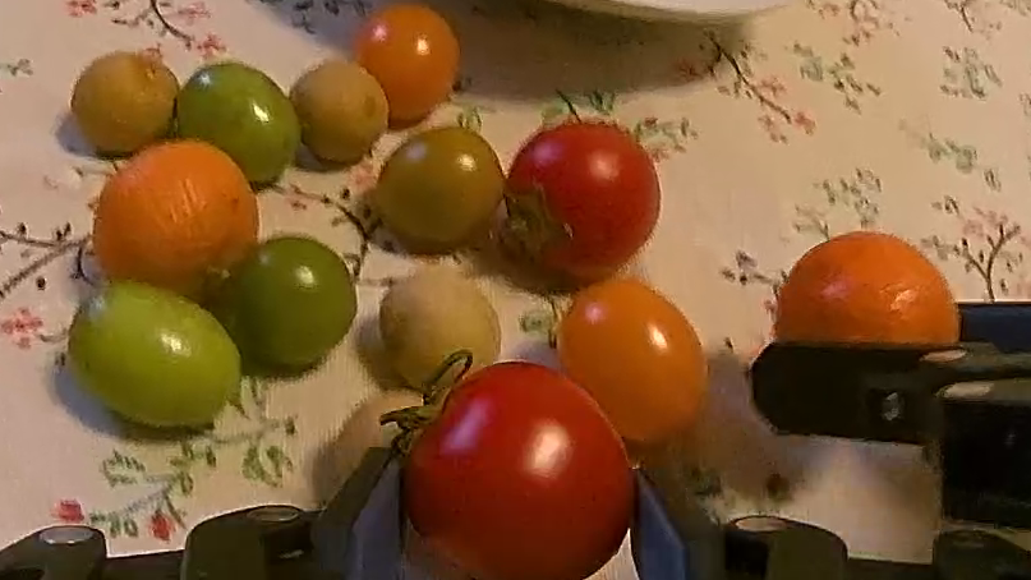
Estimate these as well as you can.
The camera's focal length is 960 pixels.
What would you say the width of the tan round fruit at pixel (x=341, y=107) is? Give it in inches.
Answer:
approximately 0.9in
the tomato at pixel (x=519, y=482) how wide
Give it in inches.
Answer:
approximately 1.3in
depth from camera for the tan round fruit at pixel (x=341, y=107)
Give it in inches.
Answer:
approximately 9.3in
